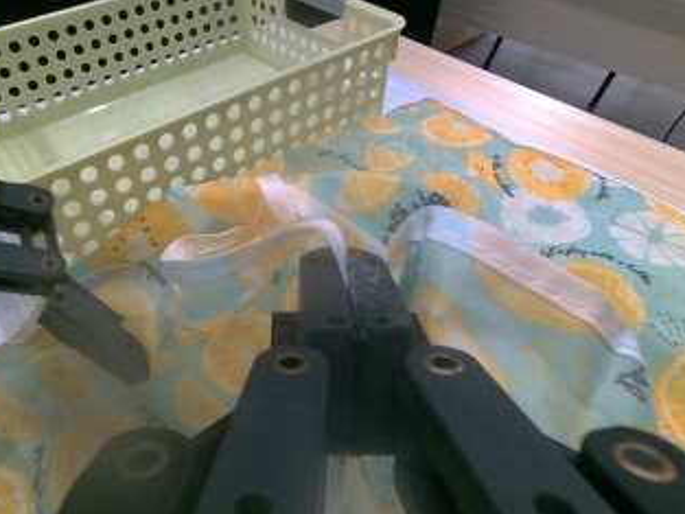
[request] If I'm looking through this camera, how far away is pixel <541, 33>? In cm, please.
[reply] 142.5 centimeters.
[request] Does pixel <600, 195> sit beyond the 70 centimeters mark from the camera? Yes or no?
[reply] No.
[request] 40 centimeters — is pixel <22, 460> closer than that to the camera? Yes or no?
[reply] Yes.
[request] Does the gap between the lens and pixel <270, 95> exceed 62 centimeters? Yes or no?
[reply] No.
